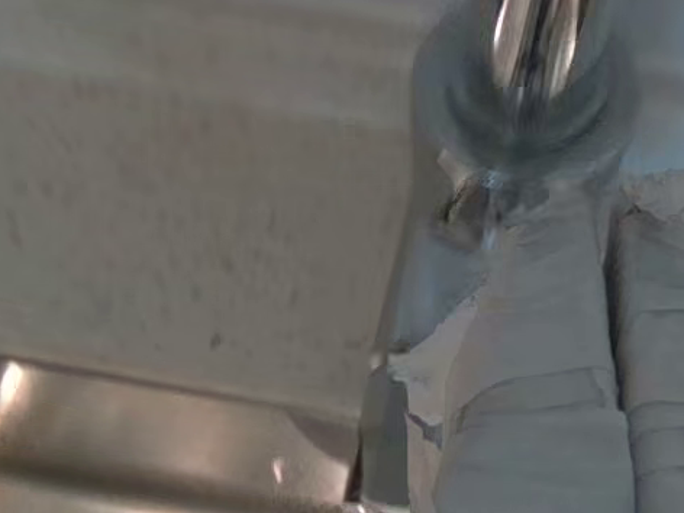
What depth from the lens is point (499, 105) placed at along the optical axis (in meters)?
0.178

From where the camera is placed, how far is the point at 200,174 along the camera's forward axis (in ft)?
0.993

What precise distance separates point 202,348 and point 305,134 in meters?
0.075

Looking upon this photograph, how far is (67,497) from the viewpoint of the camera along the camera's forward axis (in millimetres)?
476

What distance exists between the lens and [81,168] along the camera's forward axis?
307 millimetres

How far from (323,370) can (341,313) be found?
0.70 inches

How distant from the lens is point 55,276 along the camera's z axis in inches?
11.64

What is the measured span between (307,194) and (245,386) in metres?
0.062

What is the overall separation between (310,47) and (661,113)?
0.106 m

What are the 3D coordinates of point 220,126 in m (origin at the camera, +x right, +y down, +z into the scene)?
(-0.036, -0.041, 0.308)

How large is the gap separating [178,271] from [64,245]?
3.5 centimetres

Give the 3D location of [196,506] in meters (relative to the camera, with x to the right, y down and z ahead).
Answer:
(-0.067, 0.120, 0.462)

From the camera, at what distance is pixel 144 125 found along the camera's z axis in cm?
31.0

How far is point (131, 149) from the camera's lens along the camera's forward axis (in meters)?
0.307

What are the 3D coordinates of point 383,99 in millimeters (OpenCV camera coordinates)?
(14, -49, 295)

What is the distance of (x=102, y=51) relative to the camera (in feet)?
1.017

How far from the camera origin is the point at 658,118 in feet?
0.850
